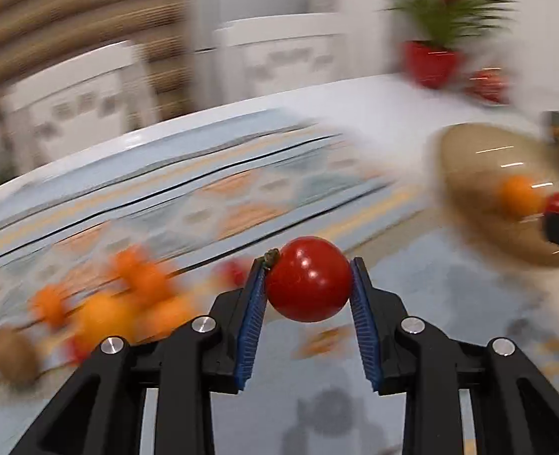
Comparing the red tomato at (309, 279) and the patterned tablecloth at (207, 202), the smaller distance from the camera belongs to the red tomato.
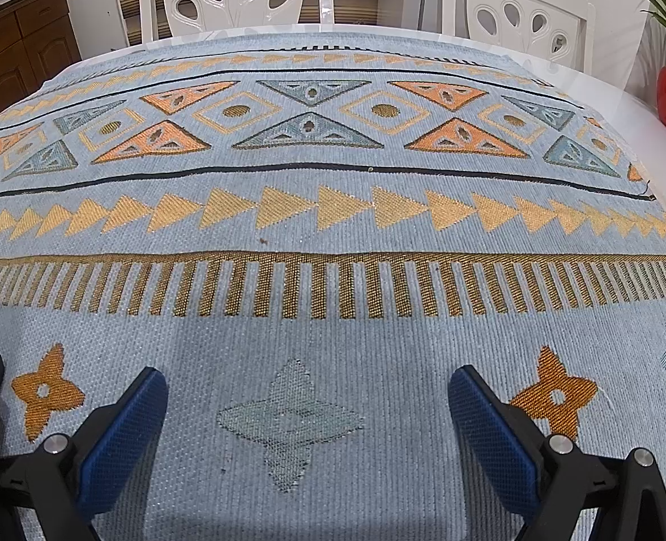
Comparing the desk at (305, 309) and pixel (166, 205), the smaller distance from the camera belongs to the desk at (305, 309).
